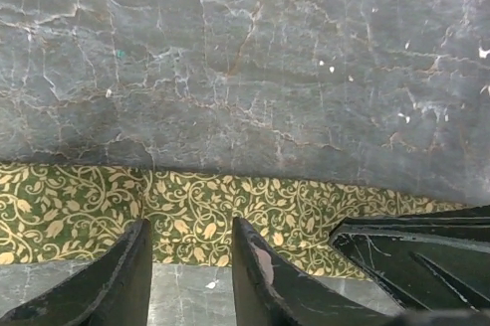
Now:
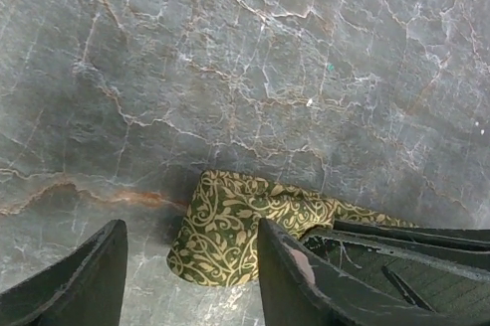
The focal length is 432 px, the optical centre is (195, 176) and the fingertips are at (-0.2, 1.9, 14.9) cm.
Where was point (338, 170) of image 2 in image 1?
[166, 149]
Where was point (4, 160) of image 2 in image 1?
out of view
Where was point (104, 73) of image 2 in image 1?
out of view
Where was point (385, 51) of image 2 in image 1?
[180, 21]
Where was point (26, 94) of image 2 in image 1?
out of view
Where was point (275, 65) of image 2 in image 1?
[56, 68]
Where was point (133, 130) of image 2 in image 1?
out of view
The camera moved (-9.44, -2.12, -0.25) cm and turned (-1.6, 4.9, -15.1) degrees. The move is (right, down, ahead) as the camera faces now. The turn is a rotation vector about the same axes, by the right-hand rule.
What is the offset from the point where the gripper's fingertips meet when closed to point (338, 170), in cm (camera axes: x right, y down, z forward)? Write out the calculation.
Same point in image 1: (166, 149)
Lens distortion: small
With the camera's turn undone = (166, 149) rotated by (1.6, -4.9, 15.1) degrees = (139, 125)
Disparity in x = 139 - 338 = -199 px
Pixels from centre = 139 - 195 = -56 px
Depth = (focal length * move right - pixels from centre * move ahead) / disparity = (432 * (-9.44) - (-56) * (-0.25)) / (-199) = (-4078.08 - 14) / (-199) = -4092.08 / (-199) = 20.6 cm
Right of the camera = (x - centre x) * depth / focal length = (338 - 195) * 20.6 / 432 = 6.8 cm
Down from the camera = (y - centre y) * depth / focal length = (170 - 176) * 20.6 / 432 = -0.3 cm
From the fingertips = (right, down, depth) - fingertips = (6.8, -0.3, 20.6) - (-0.2, 1.9, 14.9) = (7.0, -2.2, 5.7) cm
Between the fingers? no
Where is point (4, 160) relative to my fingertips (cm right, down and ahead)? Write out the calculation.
Same point in image 1: out of view, so can't triangulate
Depth ~ 14.8 cm
Right of the camera = (x - centre x) * depth / focal length = (4 - 195) * 14.8 / 432 = -6.5 cm
Down from the camera = (y - centre y) * depth / focal length = (160 - 176) * 14.8 / 432 = -0.5 cm
From the fingertips = (right, down, depth) - fingertips = (-6.5, -0.5, 14.8) - (-0.2, 1.9, 14.9) = (-6.3, -2.4, -0.1) cm
Between the fingers? no
